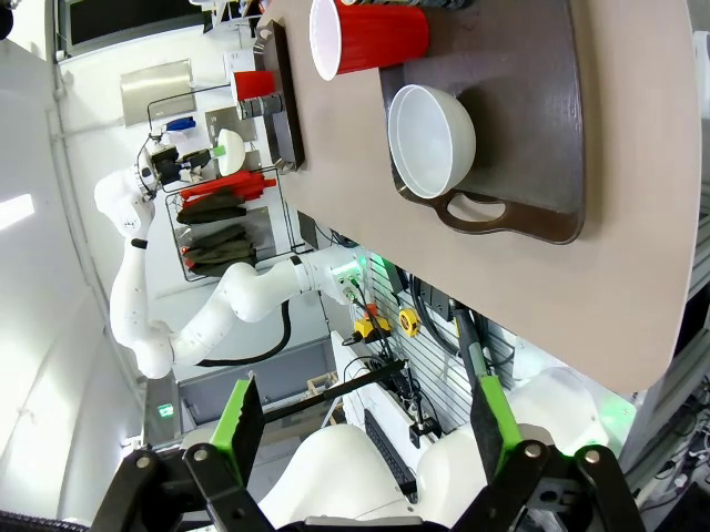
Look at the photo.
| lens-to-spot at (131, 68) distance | 2.9 meters |
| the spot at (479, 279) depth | 0.4 meters |
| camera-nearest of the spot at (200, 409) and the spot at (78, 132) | the spot at (78, 132) |
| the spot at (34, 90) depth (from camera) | 2.3 meters |
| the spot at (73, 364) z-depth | 2.8 meters |
